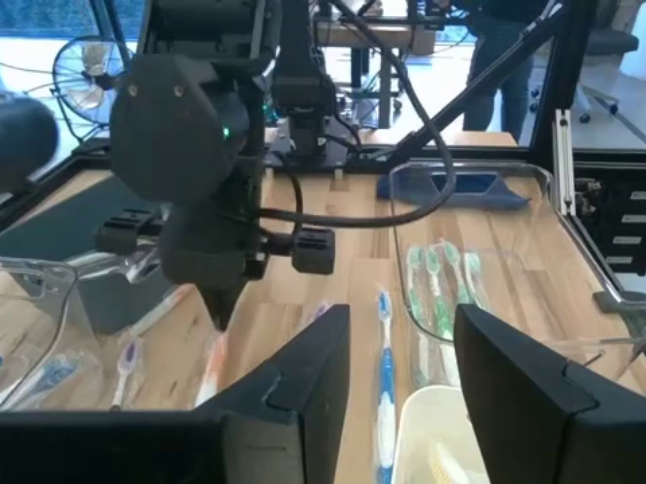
The blue toothbrush @ (386,425) has a depth from the camera of 331 millimeters.
